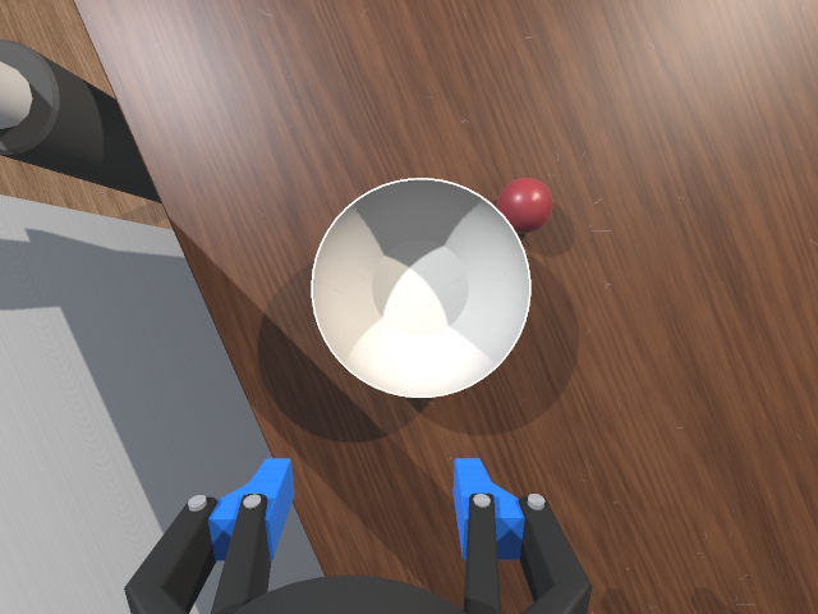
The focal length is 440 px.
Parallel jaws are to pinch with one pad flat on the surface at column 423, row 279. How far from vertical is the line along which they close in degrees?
0
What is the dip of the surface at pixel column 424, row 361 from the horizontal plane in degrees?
50
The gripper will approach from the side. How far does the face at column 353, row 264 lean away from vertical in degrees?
41
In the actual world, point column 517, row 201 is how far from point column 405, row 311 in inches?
4.9
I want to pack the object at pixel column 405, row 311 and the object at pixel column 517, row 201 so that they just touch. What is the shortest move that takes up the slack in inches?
0.7
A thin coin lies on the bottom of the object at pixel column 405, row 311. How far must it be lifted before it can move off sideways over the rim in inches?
2.3
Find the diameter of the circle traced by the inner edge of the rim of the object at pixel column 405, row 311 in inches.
5.9
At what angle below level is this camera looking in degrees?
86
